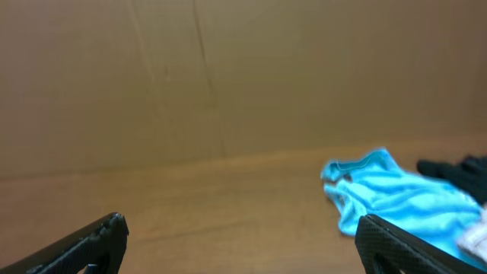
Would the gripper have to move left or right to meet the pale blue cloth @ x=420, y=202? right
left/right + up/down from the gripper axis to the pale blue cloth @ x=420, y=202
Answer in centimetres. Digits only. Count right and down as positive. (26.3, 16.8)
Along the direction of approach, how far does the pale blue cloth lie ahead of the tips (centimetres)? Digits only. 21.7
